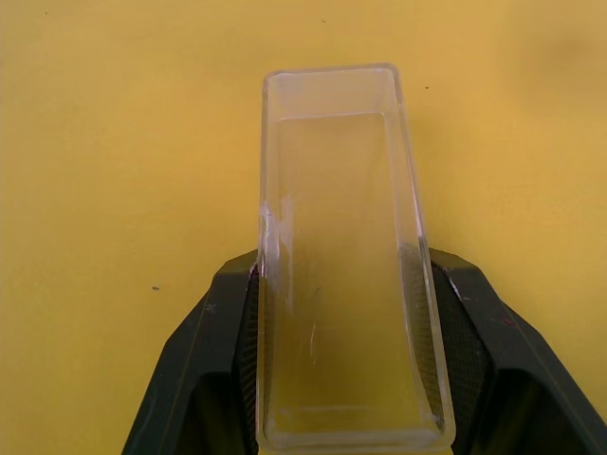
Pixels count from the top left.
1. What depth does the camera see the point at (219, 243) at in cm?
10.4 cm
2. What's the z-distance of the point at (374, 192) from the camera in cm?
10.3 cm
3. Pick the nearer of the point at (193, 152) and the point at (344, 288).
the point at (344, 288)
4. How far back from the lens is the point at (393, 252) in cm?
9.7 cm
